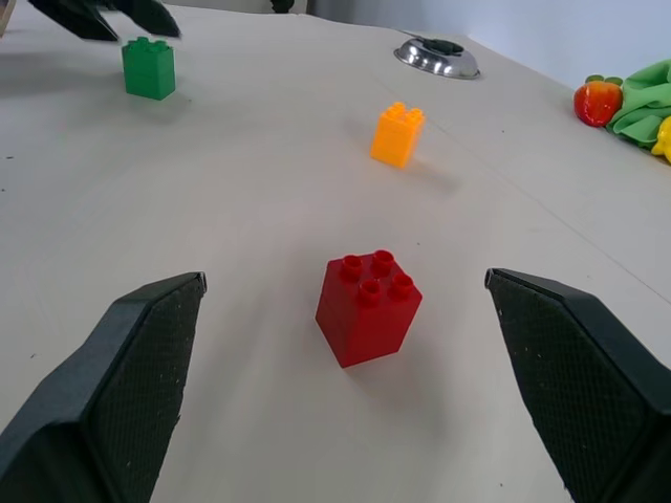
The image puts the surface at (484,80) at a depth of 64.2 centimeters.
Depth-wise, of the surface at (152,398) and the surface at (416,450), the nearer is the surface at (152,398).
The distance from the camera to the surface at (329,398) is 17.4 centimeters.
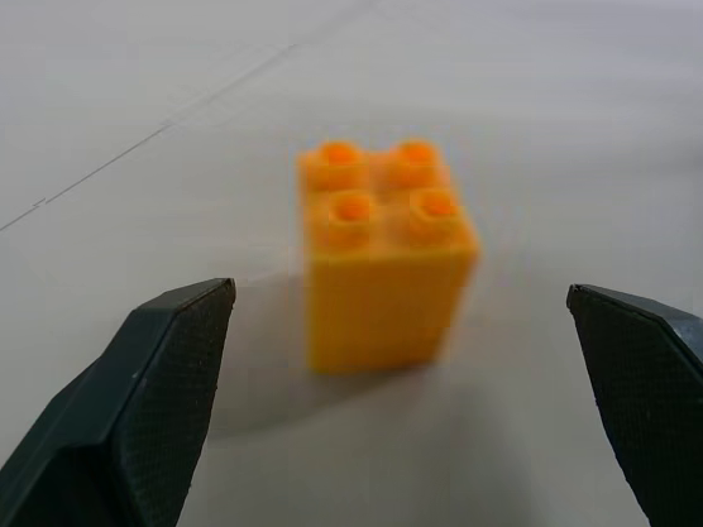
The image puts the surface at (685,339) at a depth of 6.7 centimeters.
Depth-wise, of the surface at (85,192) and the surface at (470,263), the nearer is the surface at (470,263).
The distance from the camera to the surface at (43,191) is 16.4 centimeters.
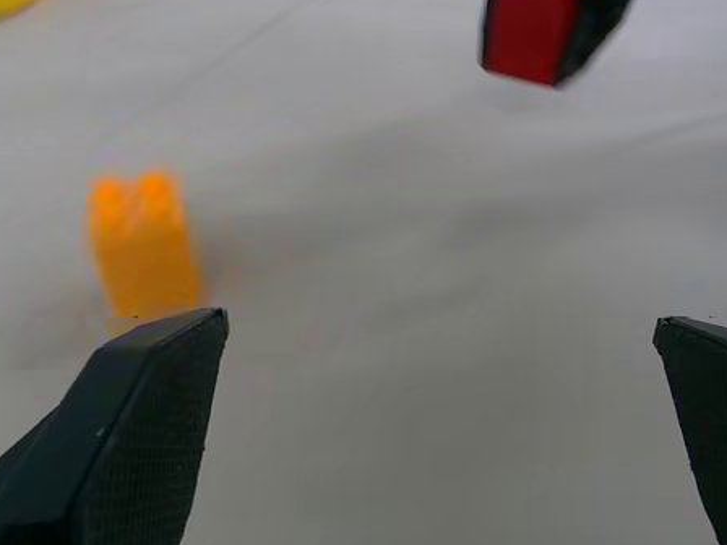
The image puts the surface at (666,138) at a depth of 33.9 centimeters.
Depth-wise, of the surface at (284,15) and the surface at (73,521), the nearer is the surface at (73,521).
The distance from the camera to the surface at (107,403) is 6.8 centimeters.
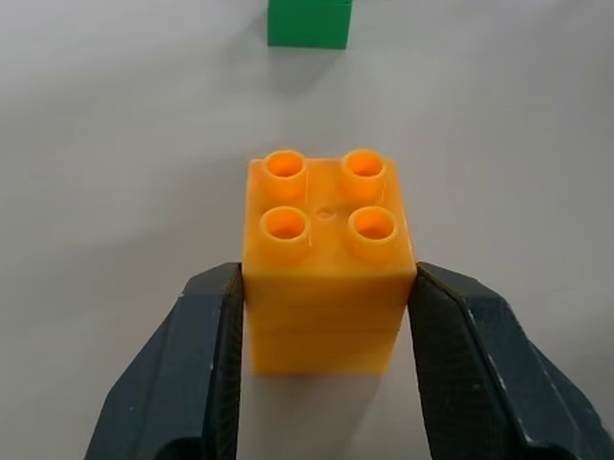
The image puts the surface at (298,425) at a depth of 10.5 centimeters.
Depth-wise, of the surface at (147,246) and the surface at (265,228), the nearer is the surface at (265,228).
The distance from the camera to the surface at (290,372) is 11.1 centimeters.
